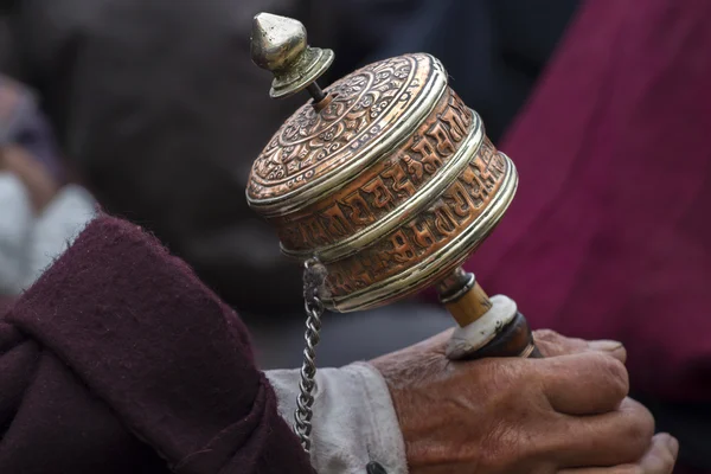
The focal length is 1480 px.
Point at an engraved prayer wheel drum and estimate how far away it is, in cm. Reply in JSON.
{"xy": [382, 181], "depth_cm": 46.7}
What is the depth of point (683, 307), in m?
0.68
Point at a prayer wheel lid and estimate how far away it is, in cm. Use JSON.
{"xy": [332, 120], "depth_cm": 48.3}
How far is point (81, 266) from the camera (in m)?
0.47
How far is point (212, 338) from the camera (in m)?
0.46
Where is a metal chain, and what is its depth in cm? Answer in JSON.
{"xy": [308, 352], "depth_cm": 48.3}
